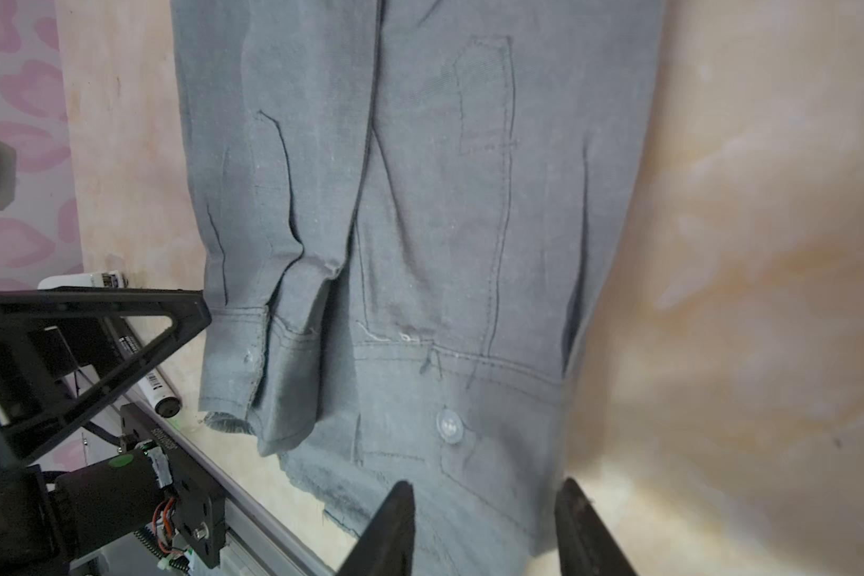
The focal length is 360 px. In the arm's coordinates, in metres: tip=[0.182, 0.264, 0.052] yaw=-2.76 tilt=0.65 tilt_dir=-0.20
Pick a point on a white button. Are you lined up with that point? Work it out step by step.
White button: at (450, 426)
Spot straight below the gripper: (512, 464)
Offset right in the picture ≈ -0.025 m
Offset up in the picture ≈ 0.005 m
Picture right, in the arm's axes = (cos(yaw), sin(yaw)) = (cos(-2.76), sin(-2.76)) = (-0.928, -0.372)
Picture up, in the arm's axes = (-sin(yaw), cos(yaw)) = (0.372, -0.928)
Move = offset right × picture right + offset up × picture up = -0.025 × (-0.928, -0.372) + 0.005 × (0.372, -0.928) = (0.025, 0.005) m
Goal = tip + move = (0.182, 0.264) + (0.025, 0.005) = (0.207, 0.269) m
Distance to move = √(0.025² + 0.005²) = 0.025 m
Lined up (within 0.02 m)? 0.025 ≥ 0.02, so no
